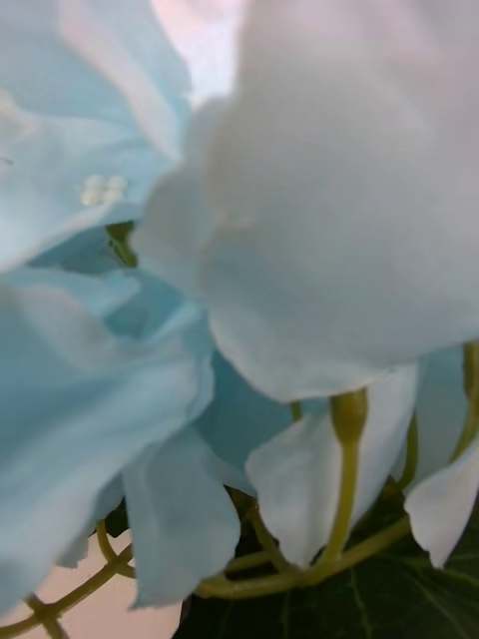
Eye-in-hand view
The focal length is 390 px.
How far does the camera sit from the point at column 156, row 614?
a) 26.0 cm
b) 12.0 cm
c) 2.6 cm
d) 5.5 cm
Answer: b
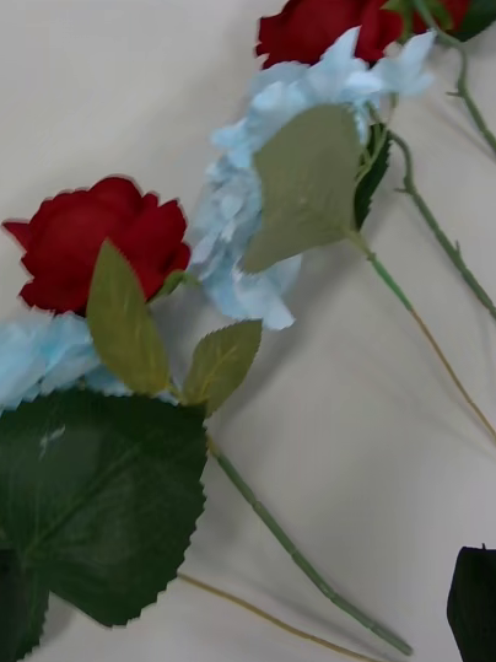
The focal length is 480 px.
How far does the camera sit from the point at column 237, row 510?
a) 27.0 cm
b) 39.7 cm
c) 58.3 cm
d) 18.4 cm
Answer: a
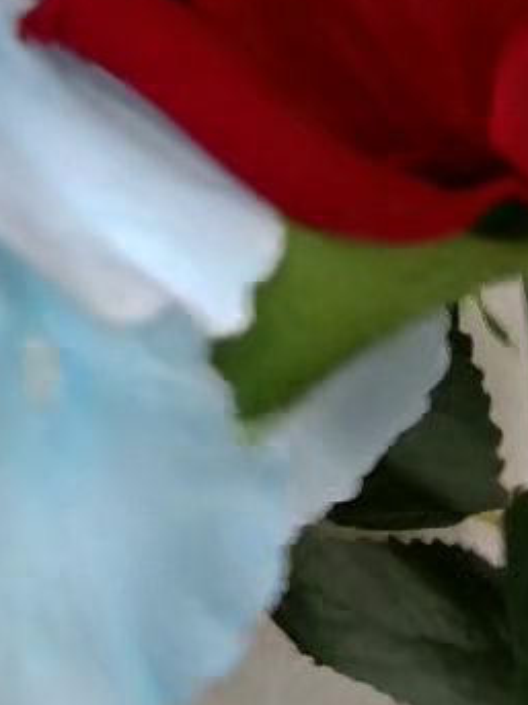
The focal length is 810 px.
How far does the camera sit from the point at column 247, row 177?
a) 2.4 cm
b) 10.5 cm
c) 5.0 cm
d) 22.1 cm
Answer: c
